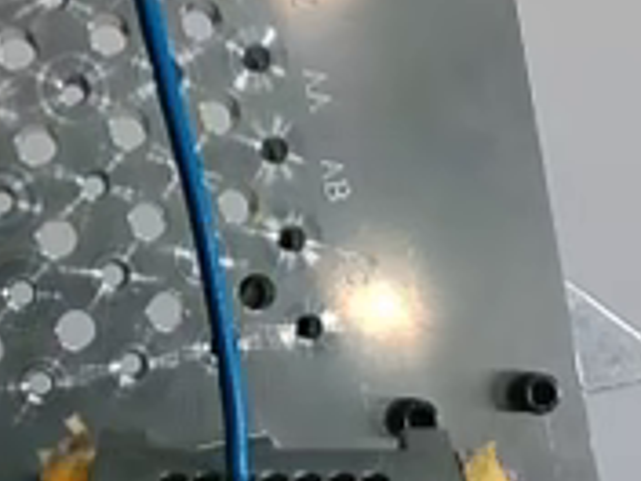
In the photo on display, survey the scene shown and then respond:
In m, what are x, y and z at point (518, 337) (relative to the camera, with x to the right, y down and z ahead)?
(0.046, 0.022, 0.256)

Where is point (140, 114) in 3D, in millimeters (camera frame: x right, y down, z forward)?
(-39, -27, 236)

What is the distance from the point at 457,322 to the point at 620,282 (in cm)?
5.3

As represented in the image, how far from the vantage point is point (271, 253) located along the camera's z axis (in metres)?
0.242

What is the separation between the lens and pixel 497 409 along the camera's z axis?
25.3 cm

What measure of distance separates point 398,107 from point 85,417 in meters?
0.098

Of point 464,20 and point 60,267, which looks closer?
point 60,267

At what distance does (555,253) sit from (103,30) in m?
0.113

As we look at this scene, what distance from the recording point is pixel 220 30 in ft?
0.792

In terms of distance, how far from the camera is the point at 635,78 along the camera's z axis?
283 mm

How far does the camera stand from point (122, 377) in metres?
0.233

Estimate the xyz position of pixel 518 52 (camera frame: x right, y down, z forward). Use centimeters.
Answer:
(4.5, -4.2, 25.8)

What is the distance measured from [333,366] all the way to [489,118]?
67 mm

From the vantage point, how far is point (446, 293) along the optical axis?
0.252 metres

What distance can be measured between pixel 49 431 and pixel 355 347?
0.070 m

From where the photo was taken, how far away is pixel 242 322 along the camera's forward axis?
0.787 ft

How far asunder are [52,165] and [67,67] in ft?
0.068

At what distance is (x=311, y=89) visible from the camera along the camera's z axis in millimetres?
246

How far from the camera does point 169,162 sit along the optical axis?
0.778 feet

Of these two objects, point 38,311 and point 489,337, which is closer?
point 38,311

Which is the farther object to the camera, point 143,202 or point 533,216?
point 533,216
